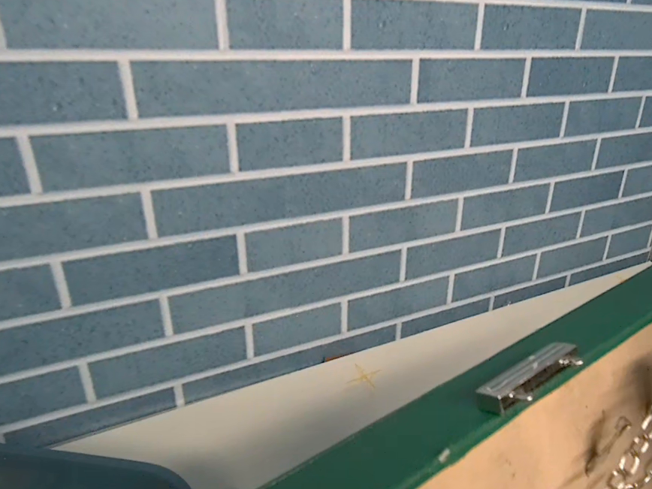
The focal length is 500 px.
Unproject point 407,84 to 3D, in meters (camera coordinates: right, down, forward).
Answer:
(0.069, -0.122, 0.408)

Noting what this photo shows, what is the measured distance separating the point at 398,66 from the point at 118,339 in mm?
286

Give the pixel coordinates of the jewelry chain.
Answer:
(629, 473)

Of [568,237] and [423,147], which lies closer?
[423,147]

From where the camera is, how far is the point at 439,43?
40.4 centimetres

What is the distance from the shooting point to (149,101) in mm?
346

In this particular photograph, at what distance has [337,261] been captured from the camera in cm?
45.1

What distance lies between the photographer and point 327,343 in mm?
484

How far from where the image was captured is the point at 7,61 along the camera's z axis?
0.310 meters

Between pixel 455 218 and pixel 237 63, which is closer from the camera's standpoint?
pixel 237 63

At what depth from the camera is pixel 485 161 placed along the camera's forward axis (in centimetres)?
47.0

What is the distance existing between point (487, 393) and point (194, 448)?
1.052 ft

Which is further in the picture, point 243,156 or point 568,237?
point 568,237

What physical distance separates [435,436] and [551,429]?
0.051 m

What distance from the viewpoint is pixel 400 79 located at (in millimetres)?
404

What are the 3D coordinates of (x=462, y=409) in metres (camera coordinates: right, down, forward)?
(0.034, 0.037, 0.118)

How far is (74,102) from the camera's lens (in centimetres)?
33.0

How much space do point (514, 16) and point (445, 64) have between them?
78 millimetres
